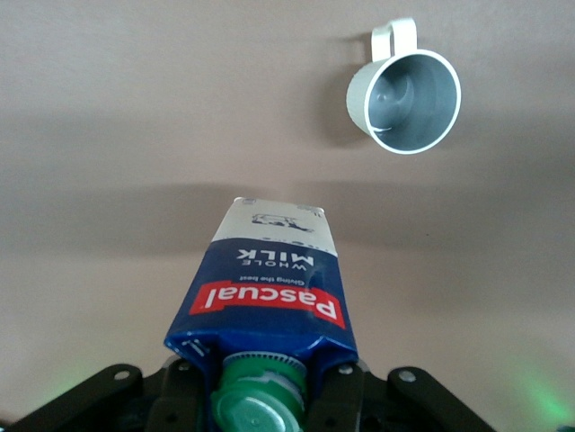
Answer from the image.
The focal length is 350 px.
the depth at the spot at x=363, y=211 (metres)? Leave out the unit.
0.429

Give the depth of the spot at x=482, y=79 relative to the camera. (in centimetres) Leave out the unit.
37.9

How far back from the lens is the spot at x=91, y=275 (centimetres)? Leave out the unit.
44.7

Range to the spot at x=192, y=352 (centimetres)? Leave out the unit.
11.0

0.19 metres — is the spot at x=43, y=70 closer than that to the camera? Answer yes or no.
no

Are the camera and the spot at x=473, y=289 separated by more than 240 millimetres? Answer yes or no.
yes

